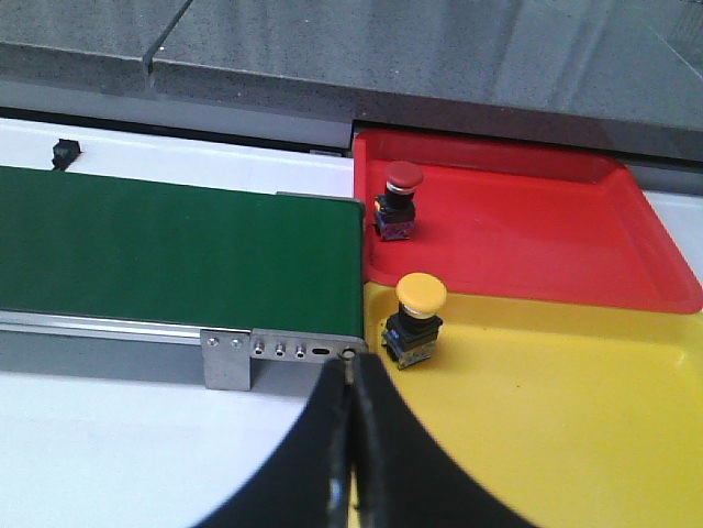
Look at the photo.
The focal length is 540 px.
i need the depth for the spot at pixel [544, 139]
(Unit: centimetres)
It's about 61.2 centimetres away.
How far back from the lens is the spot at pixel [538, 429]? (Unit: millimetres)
Roughly 409 millimetres.
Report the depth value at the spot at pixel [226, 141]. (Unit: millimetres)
Close to 653 millimetres.
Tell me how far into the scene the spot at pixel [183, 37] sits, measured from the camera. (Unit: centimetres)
That's 61.3 centimetres.
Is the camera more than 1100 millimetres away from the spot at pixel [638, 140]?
No
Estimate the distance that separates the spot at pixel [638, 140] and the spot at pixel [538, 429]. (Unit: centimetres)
I get 37.2 centimetres.
